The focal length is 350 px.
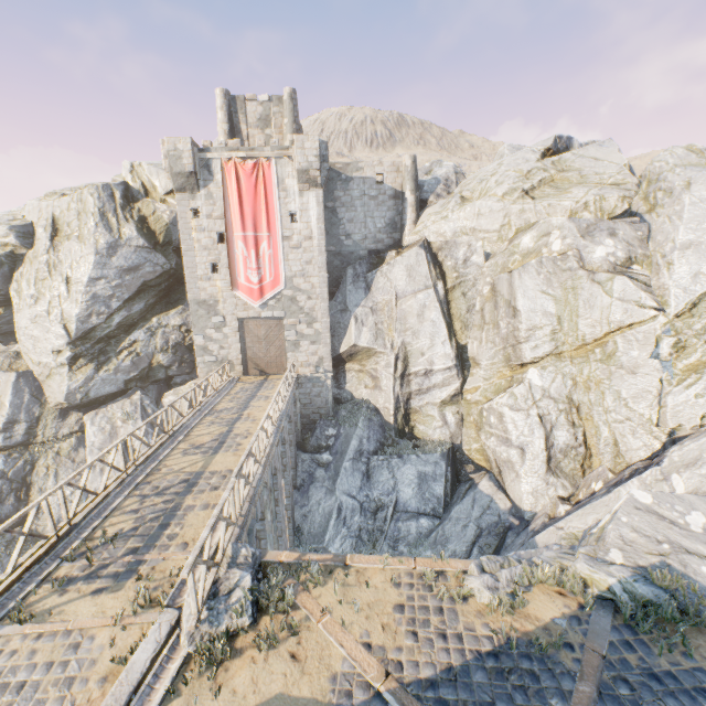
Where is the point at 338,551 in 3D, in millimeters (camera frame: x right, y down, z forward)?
(-775, 10298, 18359)

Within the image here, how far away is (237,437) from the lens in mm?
14055

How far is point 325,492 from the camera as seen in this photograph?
2047cm

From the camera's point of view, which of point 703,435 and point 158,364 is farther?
point 158,364

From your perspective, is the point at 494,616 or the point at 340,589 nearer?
the point at 494,616

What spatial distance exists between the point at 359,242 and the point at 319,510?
59.4ft

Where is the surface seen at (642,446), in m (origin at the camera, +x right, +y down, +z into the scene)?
(10.93, 3.52, 13.32)

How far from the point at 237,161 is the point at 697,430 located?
25273mm

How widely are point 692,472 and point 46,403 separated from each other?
33327mm

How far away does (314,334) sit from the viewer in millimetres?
23781

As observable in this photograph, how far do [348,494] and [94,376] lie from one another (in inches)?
703

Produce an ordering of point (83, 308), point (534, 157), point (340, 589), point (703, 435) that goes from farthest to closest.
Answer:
point (534, 157)
point (83, 308)
point (703, 435)
point (340, 589)

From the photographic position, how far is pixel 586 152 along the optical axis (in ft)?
73.6

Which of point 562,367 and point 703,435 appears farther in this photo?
point 562,367

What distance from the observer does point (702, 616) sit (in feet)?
19.5

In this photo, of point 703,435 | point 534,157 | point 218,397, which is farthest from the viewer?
point 534,157

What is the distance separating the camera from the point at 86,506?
9438 mm

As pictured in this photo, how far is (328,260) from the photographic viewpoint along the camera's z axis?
25.9 meters

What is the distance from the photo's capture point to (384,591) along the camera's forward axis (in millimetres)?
6836

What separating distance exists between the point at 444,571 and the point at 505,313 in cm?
1527

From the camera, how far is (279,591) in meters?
6.71

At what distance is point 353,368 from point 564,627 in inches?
762

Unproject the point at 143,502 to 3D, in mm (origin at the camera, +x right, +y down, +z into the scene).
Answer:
(-5866, 4195, 9906)
